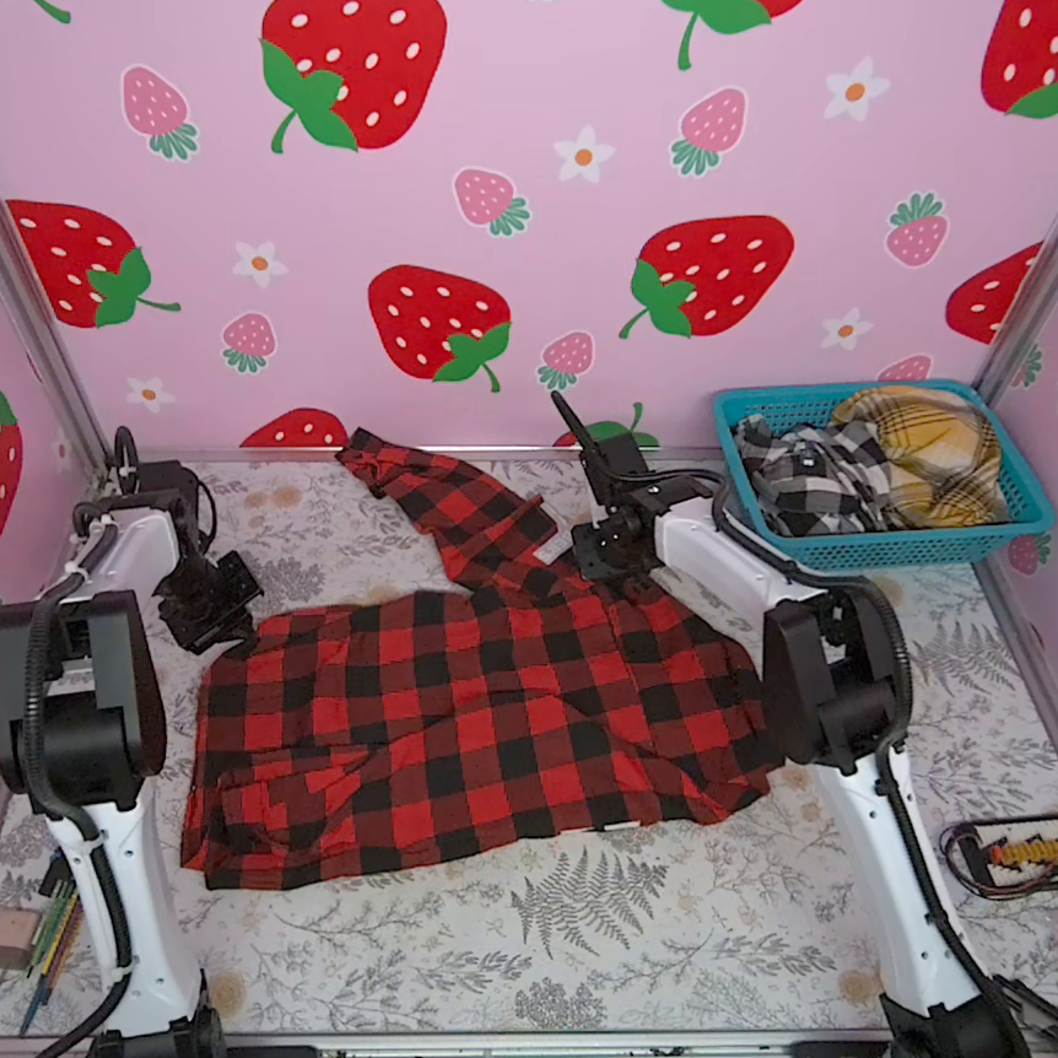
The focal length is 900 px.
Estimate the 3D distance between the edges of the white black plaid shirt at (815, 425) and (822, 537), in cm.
17.4
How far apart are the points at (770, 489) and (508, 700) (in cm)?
40.8
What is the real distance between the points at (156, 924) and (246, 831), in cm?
25.0
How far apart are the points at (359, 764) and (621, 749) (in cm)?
27.1
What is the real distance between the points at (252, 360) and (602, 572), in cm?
52.7
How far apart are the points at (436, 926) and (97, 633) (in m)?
0.46
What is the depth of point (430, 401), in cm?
118.9
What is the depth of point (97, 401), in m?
1.20
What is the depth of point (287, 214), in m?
1.00
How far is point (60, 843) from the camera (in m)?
0.59
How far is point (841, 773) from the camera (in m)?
0.67
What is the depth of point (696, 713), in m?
0.98
